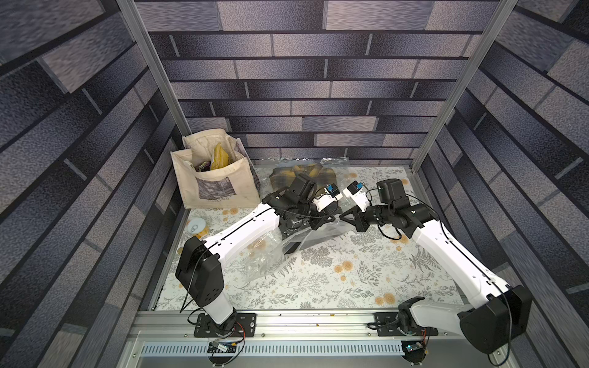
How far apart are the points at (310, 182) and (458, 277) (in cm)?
39.2
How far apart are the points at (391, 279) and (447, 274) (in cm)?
22.1
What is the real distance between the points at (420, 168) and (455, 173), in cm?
29.0
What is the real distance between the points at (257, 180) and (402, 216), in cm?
73.7
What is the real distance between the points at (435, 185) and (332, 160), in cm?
52.5
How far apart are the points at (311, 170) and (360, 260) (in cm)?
48.9
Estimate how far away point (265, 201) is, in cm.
57.6
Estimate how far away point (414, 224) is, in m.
0.522
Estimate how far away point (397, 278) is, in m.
0.858
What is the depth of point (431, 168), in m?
1.123
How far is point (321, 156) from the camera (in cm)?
123.1
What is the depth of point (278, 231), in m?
0.984
